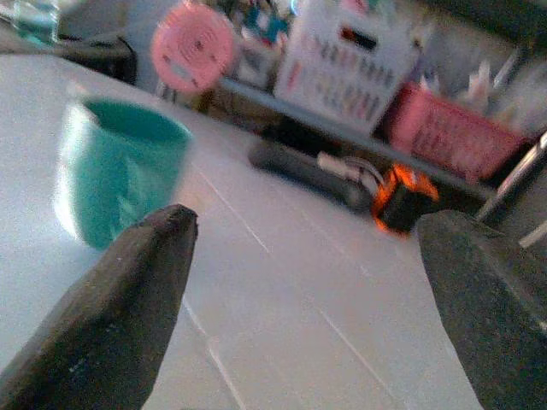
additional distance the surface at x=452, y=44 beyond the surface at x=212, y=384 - 68.5 cm
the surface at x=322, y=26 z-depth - 65.1 cm
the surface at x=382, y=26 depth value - 65.0 cm
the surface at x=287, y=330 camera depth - 26.2 cm
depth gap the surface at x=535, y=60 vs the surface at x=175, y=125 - 57.1 cm
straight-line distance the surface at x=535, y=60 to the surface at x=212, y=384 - 103.4 cm
